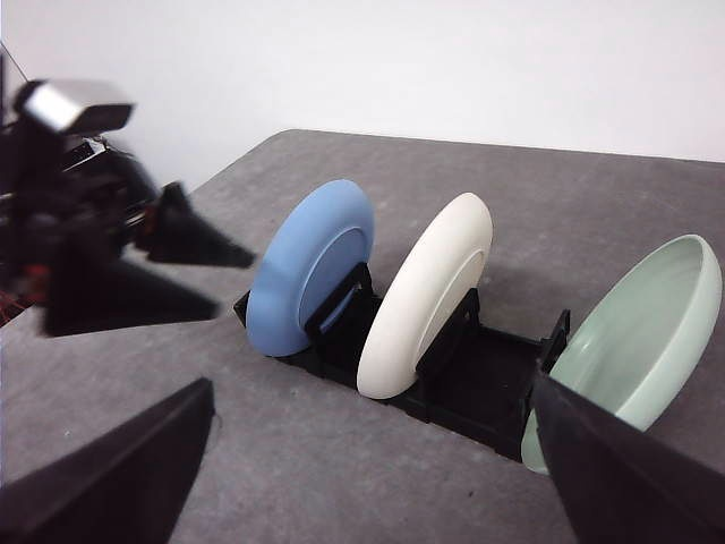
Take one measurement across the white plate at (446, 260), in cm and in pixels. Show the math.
Real size ≈ 18.2 cm
Edge pixels: (361, 393), (485, 205)
Size in the image = √((485 - 361)² + (393 - 205)²) = 225 px
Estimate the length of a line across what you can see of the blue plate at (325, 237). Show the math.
Real size ≈ 18.4 cm
Edge pixels: (253, 345), (360, 190)
Size in the image = √((360 - 253)² + (345 - 190)²) = 188 px
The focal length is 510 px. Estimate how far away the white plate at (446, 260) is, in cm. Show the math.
Distance from the camera = focal length × real size / size in the image = 510 × 18.2 / 225 = 41.3 cm
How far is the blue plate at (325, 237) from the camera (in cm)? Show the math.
Distance from the camera = focal length × real size / size in the image = 510 × 18.4 / 188 = 49.9 cm
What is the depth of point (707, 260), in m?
0.31
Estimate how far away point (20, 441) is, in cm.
59.8
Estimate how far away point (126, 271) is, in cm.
31.7
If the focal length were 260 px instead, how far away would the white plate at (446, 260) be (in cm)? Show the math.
Distance from the camera = focal length × real size / size in the image = 260 × 18.2 / 225 = 21.0 cm
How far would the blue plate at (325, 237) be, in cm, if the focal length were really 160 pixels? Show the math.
Distance from the camera = focal length × real size / size in the image = 160 × 18.4 / 188 = 15.7 cm
